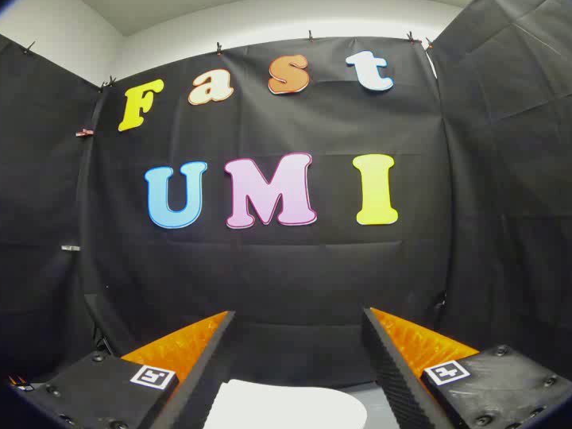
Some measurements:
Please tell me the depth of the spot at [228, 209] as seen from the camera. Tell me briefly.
The spot at [228, 209] lies at roughly 1.048 meters from the camera.
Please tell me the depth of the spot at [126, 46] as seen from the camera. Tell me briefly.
The spot at [126, 46] lies at roughly 1.406 meters from the camera.
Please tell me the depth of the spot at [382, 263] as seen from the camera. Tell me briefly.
The spot at [382, 263] lies at roughly 0.917 meters from the camera.
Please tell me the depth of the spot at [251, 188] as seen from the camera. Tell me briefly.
The spot at [251, 188] lies at roughly 1.042 meters from the camera.
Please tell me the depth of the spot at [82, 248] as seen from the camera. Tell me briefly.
The spot at [82, 248] lies at roughly 1.111 meters from the camera.
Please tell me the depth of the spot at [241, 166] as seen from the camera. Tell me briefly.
The spot at [241, 166] lies at roughly 1.063 meters from the camera.
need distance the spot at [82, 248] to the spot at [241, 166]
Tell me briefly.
The spot at [82, 248] and the spot at [241, 166] sit about 1.056 meters from each other.
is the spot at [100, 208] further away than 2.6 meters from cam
No
